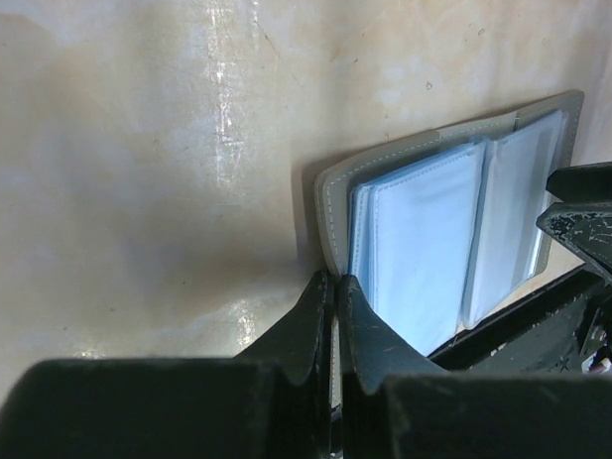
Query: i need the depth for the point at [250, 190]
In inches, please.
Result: 4.8in
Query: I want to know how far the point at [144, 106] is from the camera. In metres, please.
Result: 0.099m
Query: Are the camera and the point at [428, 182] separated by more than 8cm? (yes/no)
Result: Yes
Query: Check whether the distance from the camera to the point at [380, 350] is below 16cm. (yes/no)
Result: Yes
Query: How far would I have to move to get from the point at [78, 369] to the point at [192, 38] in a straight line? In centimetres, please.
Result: 8.4cm
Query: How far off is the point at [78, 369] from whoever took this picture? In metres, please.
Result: 0.035m
